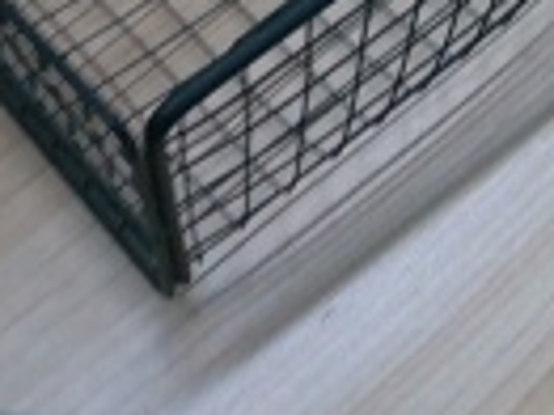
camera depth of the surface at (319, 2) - 14 cm
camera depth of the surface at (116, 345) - 21 cm
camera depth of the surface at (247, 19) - 24 cm
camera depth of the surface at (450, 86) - 23 cm
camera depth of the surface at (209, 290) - 21 cm
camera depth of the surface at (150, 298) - 21 cm
